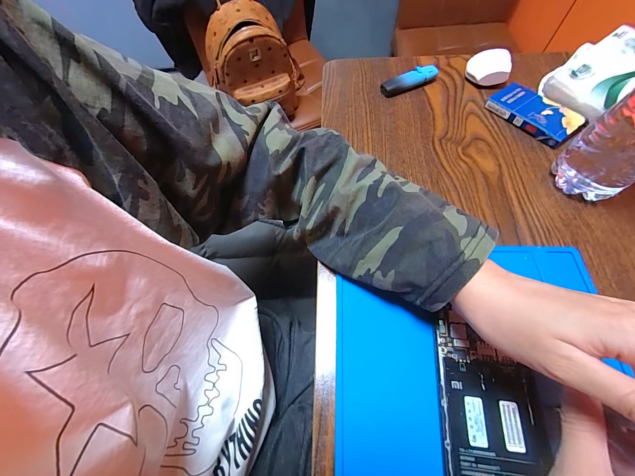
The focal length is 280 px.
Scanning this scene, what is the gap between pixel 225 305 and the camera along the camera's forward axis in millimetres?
337

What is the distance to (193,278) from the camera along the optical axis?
276 millimetres

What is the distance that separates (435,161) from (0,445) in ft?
1.360

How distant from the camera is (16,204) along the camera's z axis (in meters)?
0.155

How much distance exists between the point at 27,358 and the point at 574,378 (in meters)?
0.291

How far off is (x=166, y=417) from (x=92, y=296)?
0.473 ft

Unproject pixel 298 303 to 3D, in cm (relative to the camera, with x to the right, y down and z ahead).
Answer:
(-4.0, 13.7, 57.6)

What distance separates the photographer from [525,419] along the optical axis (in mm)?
202

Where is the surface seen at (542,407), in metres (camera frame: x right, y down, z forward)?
(0.165, 0.124, 0.202)

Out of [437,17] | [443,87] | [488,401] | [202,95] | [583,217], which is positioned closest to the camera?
[488,401]

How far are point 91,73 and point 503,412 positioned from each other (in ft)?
1.196

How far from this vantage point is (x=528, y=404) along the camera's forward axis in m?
0.206

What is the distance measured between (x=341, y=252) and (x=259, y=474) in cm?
31.8

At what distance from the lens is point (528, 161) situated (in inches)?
12.70

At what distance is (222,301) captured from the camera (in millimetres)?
331

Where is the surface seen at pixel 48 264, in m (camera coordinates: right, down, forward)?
(-0.166, 0.016, 0.171)

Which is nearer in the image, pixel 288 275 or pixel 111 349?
pixel 111 349

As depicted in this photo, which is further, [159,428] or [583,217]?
[583,217]

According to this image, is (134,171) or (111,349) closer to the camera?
(134,171)

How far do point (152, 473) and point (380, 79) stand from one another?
0.523 m

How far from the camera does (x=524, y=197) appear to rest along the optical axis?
0.299 meters

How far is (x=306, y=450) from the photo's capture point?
0.339 metres

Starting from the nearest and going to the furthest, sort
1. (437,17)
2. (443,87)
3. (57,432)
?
(57,432) → (443,87) → (437,17)
